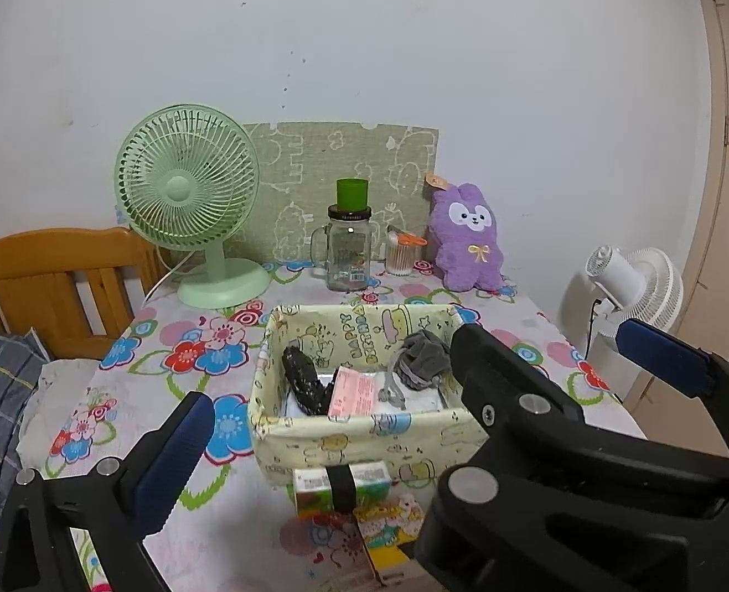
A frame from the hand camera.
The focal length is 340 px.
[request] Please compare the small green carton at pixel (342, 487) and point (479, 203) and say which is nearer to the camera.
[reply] the small green carton at pixel (342, 487)
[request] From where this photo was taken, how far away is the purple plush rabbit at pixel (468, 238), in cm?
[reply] 60.0 cm
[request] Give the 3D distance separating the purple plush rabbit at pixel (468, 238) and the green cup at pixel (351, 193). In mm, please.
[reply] 231 mm
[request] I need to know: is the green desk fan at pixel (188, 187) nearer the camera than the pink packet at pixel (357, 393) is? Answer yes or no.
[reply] no
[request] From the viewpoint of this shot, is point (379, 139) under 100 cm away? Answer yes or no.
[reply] yes
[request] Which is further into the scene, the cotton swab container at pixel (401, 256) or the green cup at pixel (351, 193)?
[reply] the cotton swab container
